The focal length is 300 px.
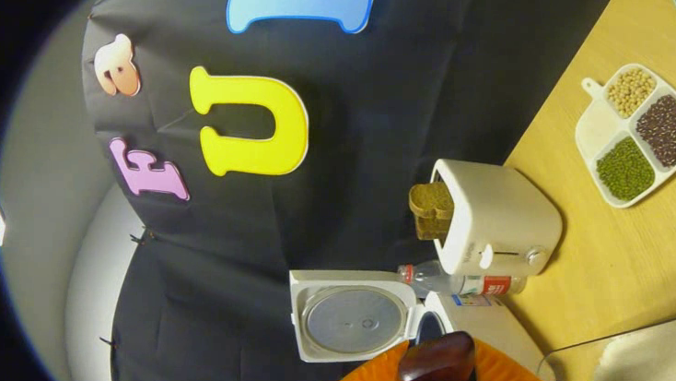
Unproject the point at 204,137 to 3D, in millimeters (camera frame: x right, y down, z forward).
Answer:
(-348, -151, 687)

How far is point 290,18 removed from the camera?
0.451m

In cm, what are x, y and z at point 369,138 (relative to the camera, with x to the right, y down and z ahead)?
(6.3, -12.2, 61.5)

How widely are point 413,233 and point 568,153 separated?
53.6cm

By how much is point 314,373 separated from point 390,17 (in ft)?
4.870

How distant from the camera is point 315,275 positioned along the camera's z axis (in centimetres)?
45.9

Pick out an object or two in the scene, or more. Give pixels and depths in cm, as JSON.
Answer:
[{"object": "wooden spoon", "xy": [437, 376], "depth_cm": 7.1}]

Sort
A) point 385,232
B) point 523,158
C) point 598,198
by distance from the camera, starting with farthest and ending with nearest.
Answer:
point 385,232
point 523,158
point 598,198

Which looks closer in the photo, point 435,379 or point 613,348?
point 435,379

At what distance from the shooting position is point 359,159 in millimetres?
658

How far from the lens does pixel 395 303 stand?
48.1 centimetres

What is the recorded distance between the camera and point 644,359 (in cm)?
11.5

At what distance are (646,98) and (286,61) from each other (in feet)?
1.866

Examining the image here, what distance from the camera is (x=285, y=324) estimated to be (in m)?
1.120

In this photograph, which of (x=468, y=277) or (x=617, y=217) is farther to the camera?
(x=468, y=277)

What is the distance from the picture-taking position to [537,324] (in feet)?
1.109

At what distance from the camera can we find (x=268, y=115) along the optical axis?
62.4 cm

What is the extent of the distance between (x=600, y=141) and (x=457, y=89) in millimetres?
292
